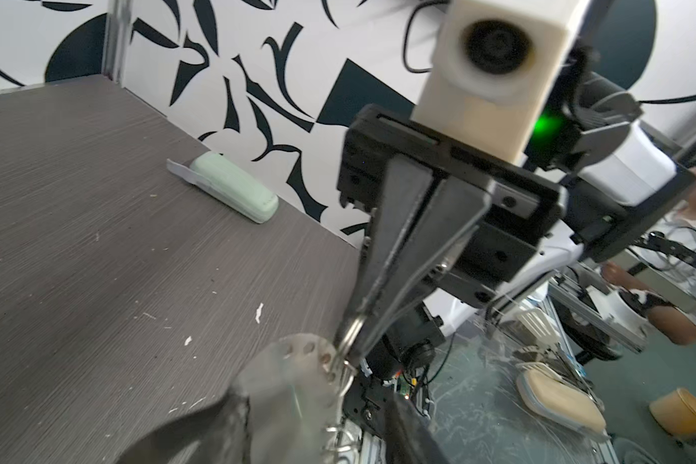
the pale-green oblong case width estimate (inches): 3.0
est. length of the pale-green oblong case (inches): 7.0
